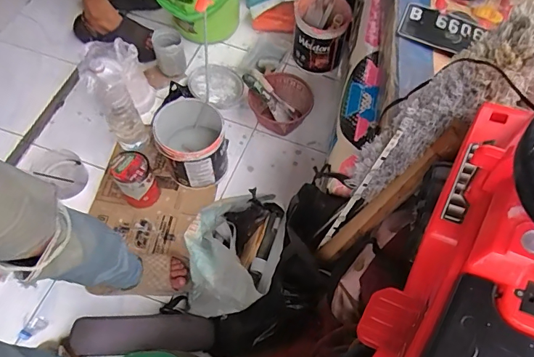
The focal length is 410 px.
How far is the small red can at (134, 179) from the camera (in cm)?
112.2
